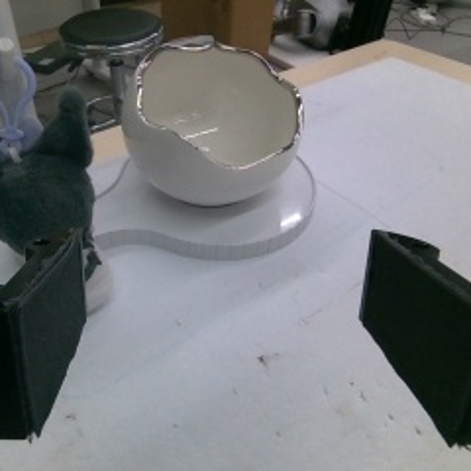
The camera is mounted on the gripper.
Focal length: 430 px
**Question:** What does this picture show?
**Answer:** It shows a robot gripper's view of a white table holding a shiny-rimmed bowl on a white base and a dark fuzzy plush.

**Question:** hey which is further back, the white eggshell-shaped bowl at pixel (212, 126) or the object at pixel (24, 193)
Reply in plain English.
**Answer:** Farther: the white eggshell-shaped bowl

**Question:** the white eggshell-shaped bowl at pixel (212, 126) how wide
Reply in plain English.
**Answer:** It measures about 0.135 m.

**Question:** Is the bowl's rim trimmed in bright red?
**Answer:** No, the rim is trimmed in shiny silver.

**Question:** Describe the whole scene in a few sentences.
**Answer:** A white bowl with a wavy, silver-edged rim sits on a white base on a pale tabletop, with a dark green fuzzy plush to its left. Two black gripper fingers reach in from the lower left and right. Behind the table there is a round stool, a brown box and some cables on the floor.

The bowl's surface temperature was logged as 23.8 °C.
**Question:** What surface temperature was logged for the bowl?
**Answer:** 23.8 °C

